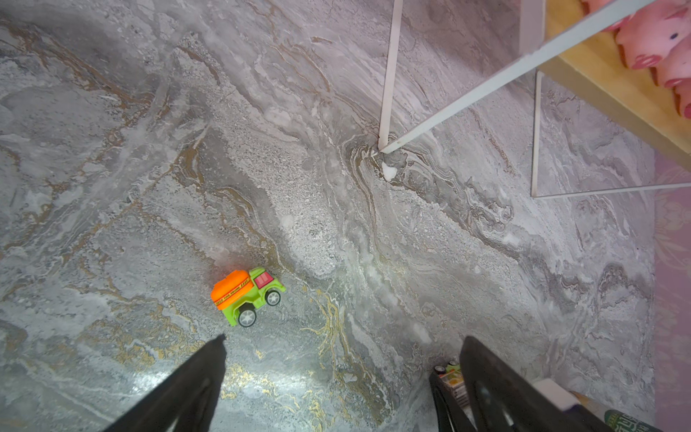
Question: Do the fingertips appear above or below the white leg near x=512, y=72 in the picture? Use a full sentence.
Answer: In the picture, the fingertips are below the white leg near x=512, y=72.

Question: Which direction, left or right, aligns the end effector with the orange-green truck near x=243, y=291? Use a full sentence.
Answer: Compared with the jaws, the orange-green truck near x=243, y=291 is off to the left.

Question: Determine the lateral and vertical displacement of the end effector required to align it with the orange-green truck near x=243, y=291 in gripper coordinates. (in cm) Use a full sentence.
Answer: The alignment correction needed for the orange-green truck near x=243, y=291 in the gripper frame is 7.6 cm to the left and 4.7 cm down.

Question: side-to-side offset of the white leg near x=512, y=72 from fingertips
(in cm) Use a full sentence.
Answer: Taken left-right from the claw, the white leg near x=512, y=72 is located 9.8 cm to the right.

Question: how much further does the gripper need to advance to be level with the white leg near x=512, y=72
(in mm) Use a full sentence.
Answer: To be level with the white leg near x=512, y=72, the gripper must still advance 97 mm.

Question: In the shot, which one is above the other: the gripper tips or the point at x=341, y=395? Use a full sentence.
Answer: In the shot, the gripper tips are above the point at x=341, y=395.

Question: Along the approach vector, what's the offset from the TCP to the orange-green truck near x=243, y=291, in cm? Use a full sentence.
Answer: The orange-green truck near x=243, y=291 lies ahead of the gripper tips, along the gripper axis, by 7.8 cm.

